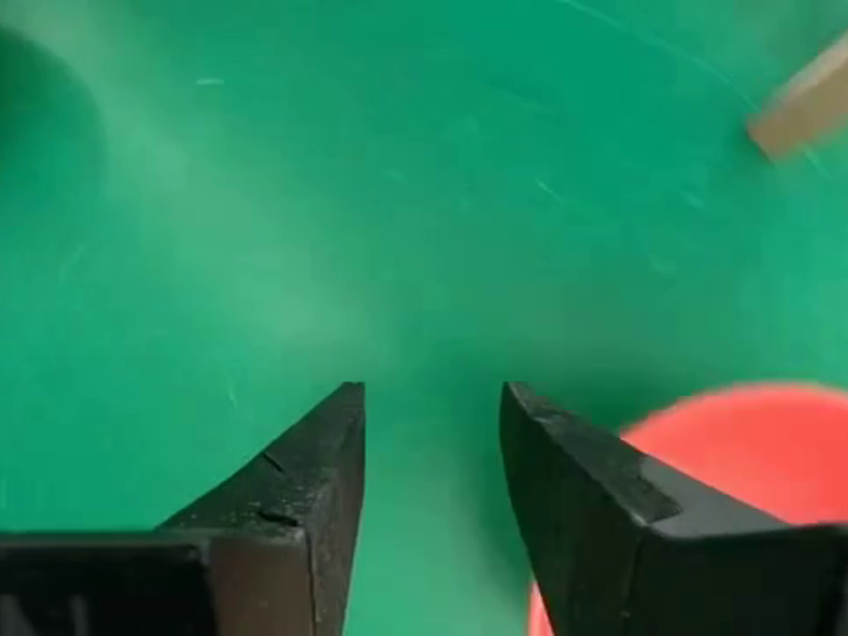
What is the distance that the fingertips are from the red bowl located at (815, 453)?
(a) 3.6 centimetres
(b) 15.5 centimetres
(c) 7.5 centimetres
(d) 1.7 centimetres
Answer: b
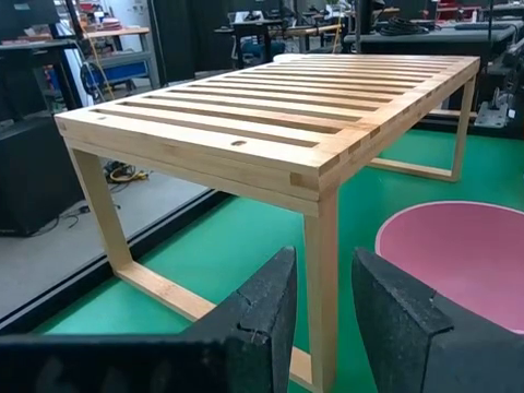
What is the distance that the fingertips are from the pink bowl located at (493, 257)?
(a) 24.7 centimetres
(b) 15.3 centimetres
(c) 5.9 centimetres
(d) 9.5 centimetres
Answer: a
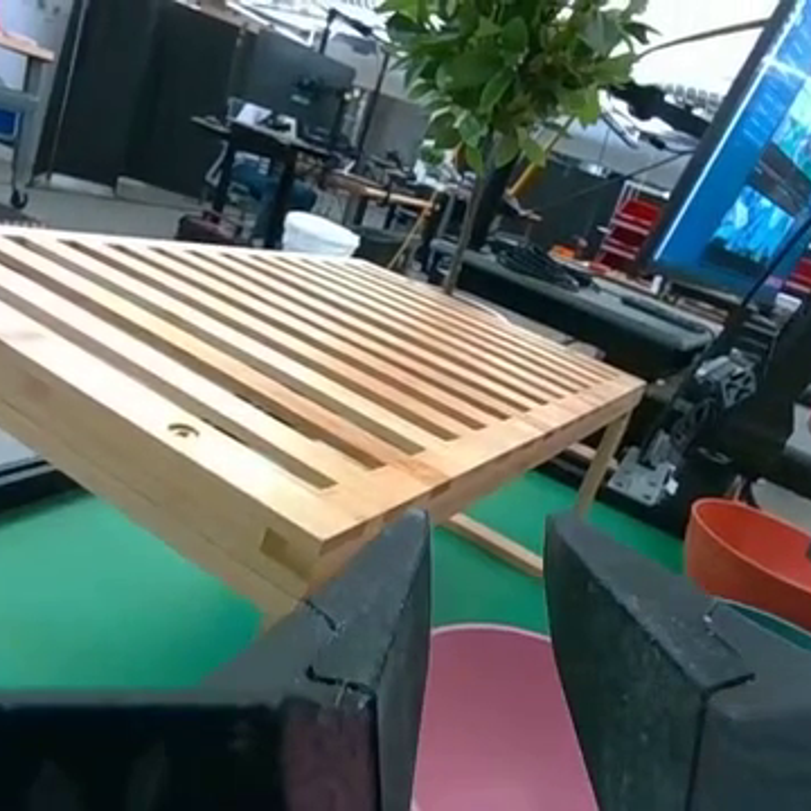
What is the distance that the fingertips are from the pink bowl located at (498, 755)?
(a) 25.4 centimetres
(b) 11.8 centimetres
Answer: a
